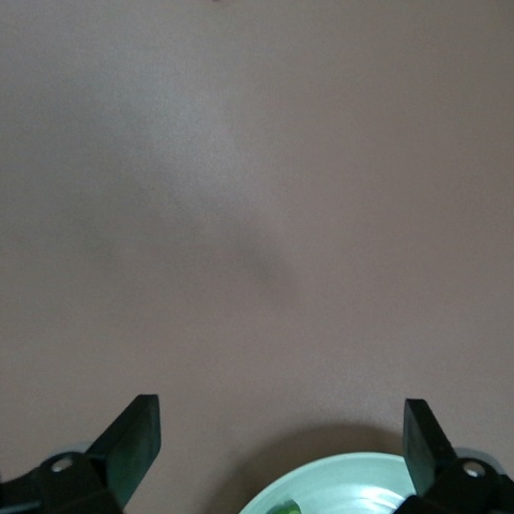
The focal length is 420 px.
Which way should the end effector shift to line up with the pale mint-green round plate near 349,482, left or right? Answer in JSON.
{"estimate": "right"}
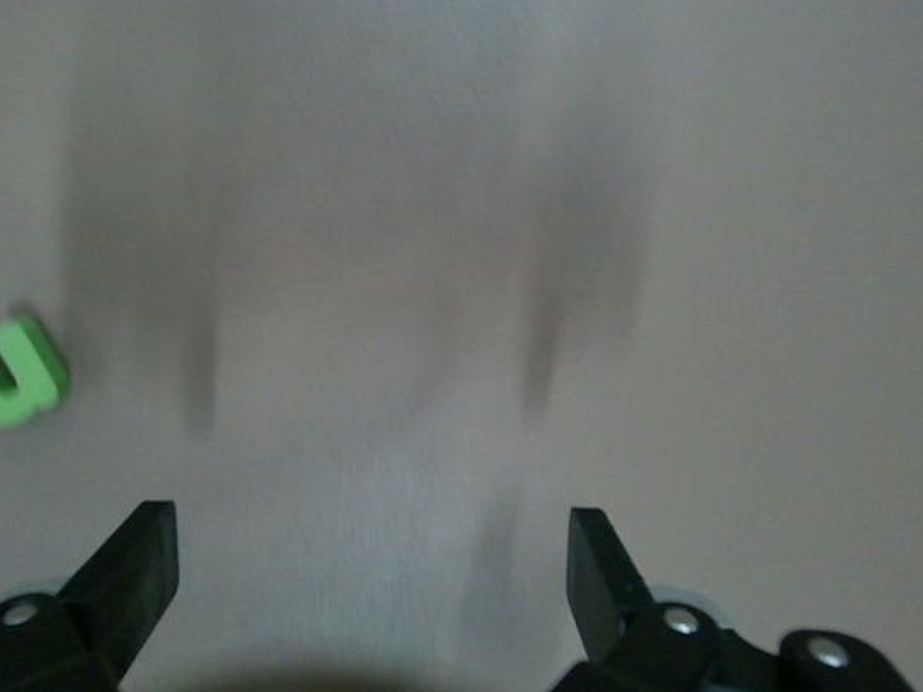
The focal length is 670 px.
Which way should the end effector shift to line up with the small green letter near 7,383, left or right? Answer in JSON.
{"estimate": "left"}
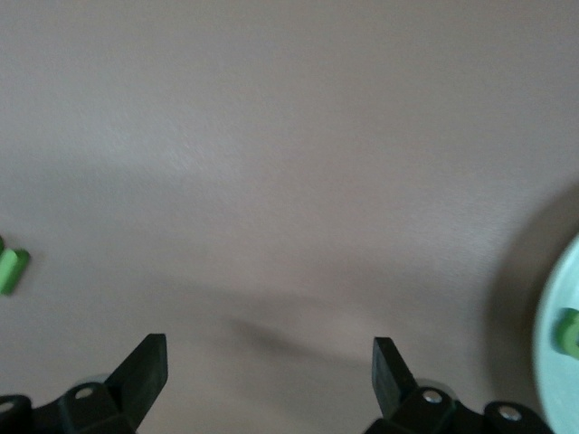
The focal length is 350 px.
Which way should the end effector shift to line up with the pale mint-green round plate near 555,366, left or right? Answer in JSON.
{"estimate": "right"}
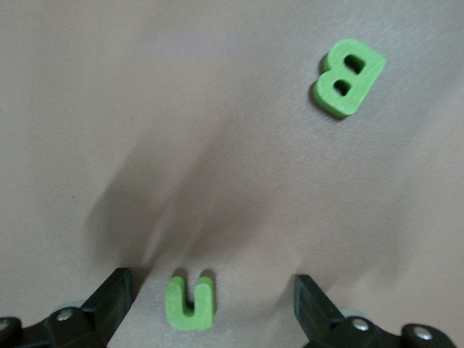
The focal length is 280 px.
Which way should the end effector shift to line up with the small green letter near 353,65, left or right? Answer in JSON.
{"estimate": "right"}
